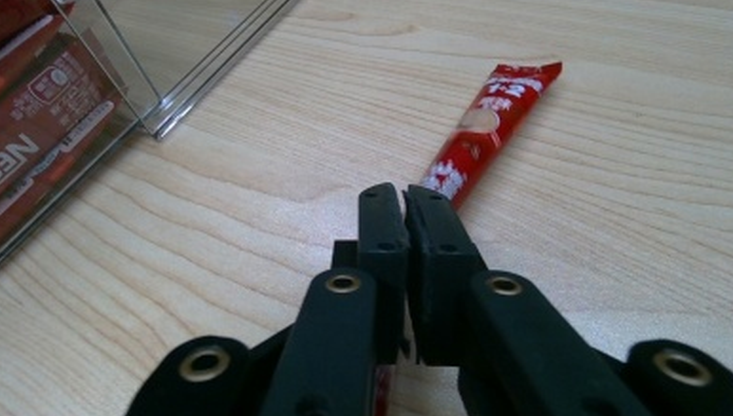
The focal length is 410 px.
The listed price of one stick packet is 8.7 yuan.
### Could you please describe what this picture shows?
A black two-fingered gripper is positioned over a light wood-grain surface near a slender packet, with a transparent container holding packaged items at the upper left.

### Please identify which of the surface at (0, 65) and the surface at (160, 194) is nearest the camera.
the surface at (0, 65)

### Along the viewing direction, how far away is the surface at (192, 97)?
17.7 cm

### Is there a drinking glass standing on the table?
No, there is not.

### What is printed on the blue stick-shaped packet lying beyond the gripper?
The packet is red, with white printing.

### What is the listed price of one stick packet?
The listed price of one stick packet is 8.7 yuan.

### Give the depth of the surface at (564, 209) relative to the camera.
13.2 cm

